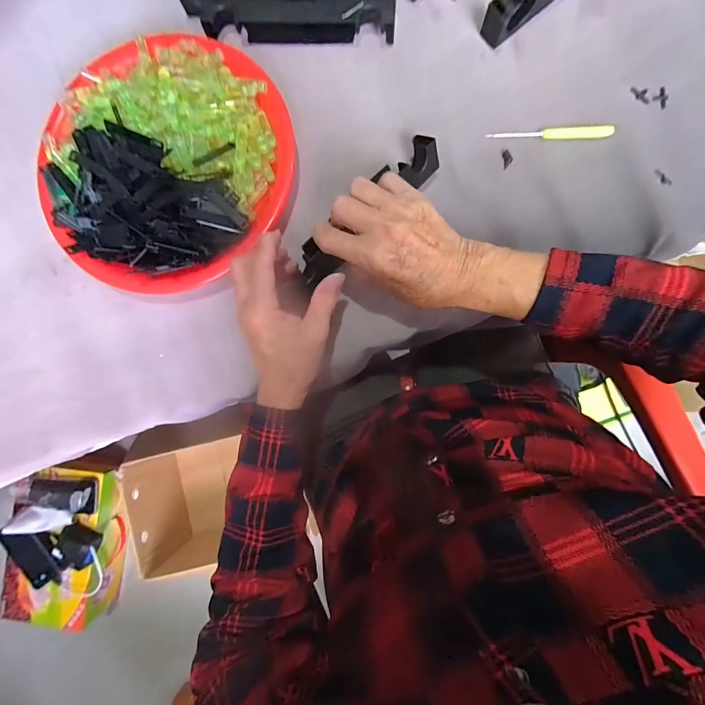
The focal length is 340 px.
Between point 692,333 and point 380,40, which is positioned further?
point 380,40

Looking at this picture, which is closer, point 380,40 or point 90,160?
point 90,160

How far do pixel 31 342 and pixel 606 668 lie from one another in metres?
0.54

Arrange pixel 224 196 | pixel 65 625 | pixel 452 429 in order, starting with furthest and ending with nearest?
pixel 65 625, pixel 224 196, pixel 452 429

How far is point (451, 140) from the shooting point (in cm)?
33.9

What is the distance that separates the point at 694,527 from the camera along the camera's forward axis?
167 millimetres

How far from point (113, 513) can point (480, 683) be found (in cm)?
94.8

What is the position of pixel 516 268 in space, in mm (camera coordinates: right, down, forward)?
(123, -63, 253)

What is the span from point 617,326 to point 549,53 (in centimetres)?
29.7

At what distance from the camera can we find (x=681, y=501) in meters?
0.18

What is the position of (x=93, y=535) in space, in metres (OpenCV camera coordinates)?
(-0.595, 0.421, 0.777)

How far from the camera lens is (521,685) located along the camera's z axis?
0.14 m

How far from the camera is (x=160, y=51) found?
0.33 m

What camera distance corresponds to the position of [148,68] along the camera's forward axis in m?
0.33

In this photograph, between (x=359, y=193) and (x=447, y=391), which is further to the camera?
(x=447, y=391)

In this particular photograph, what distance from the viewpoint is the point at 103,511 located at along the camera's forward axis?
2.593ft

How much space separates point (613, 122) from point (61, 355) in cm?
61.4

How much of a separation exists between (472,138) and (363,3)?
0.17 meters

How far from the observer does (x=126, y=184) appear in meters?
0.30

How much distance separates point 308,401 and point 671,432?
1.225 ft

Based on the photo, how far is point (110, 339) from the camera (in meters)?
0.36

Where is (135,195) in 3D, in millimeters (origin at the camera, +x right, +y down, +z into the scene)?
(-196, -142, 305)

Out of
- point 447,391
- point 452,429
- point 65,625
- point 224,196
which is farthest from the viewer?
point 65,625
